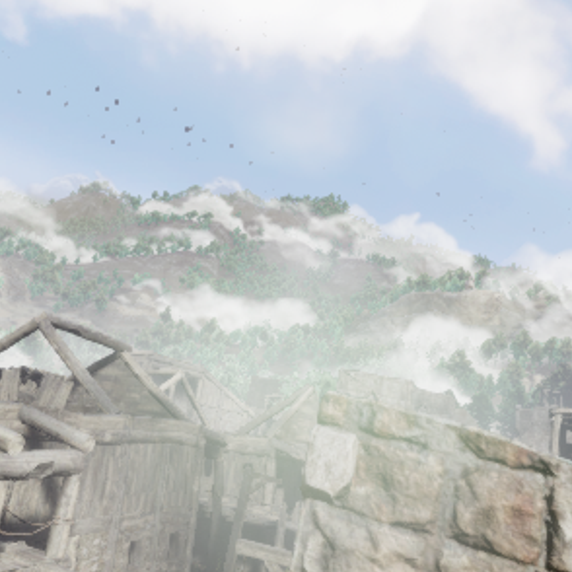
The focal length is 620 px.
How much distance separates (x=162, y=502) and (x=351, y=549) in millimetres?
21720

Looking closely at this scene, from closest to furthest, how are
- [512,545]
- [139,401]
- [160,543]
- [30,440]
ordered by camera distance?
[512,545] → [30,440] → [160,543] → [139,401]

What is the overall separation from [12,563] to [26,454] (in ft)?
7.38

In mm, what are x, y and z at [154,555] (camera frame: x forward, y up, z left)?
(23123, -8981, 4399)

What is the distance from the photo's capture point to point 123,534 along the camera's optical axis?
853 inches

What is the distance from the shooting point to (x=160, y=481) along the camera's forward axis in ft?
76.9

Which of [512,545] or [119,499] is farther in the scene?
[119,499]

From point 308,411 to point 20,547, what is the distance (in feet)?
70.0

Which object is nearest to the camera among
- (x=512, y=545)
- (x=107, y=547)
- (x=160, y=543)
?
(x=512, y=545)

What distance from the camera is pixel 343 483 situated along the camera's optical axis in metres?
3.21

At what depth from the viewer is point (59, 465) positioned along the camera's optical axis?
51.3ft

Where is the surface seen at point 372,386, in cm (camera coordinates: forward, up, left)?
(5158, -773, -711)

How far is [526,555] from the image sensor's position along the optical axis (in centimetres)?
291

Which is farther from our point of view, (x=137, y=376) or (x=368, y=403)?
(x=137, y=376)

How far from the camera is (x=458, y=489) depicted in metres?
3.05

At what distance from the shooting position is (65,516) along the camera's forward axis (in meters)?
16.1

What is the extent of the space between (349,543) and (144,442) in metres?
20.4

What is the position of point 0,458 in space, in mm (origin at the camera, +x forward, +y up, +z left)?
(14218, -3538, 6018)

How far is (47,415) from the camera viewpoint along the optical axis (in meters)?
17.2

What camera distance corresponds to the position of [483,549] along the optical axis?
297cm

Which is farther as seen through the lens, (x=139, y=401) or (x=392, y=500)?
(x=139, y=401)

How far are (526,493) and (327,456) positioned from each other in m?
0.94

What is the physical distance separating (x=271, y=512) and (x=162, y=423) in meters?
10.1
